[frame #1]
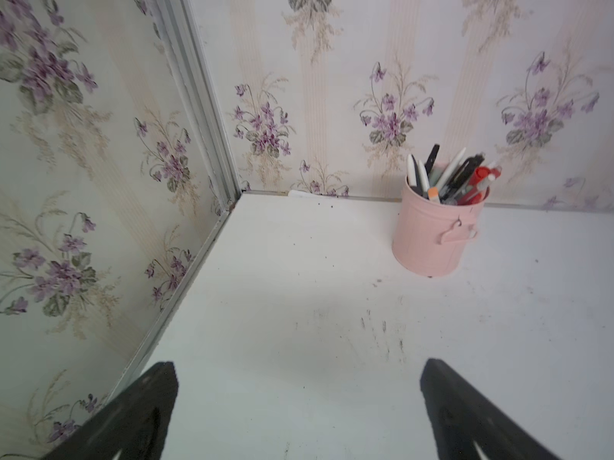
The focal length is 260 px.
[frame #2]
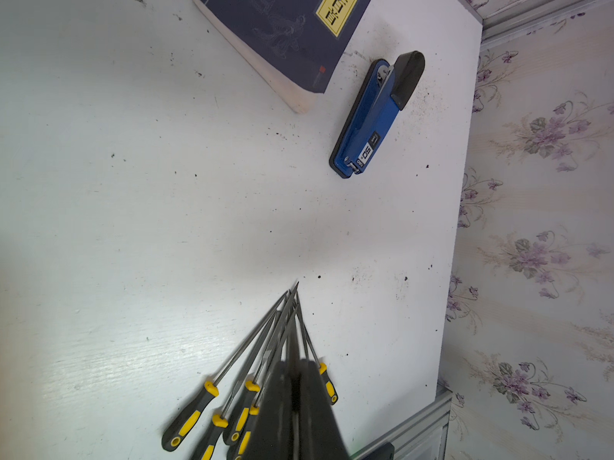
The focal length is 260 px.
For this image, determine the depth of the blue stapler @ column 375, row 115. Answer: 30.2 cm.
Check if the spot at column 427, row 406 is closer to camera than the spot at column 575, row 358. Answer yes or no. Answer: No.
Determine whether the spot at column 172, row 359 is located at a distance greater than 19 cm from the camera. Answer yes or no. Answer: Yes.
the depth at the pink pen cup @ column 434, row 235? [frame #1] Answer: 31.0 cm.
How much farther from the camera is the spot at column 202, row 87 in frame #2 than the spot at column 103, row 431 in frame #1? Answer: 16.5 cm.
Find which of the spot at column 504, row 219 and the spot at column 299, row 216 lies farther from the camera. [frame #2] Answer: The spot at column 504, row 219.
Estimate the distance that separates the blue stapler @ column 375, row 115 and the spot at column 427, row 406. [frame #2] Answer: 56.2 cm.
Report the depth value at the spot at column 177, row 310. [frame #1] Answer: 35.9 cm.
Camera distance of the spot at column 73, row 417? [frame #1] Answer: 27.8 cm.
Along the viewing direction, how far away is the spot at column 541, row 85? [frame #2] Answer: 49.3 cm.
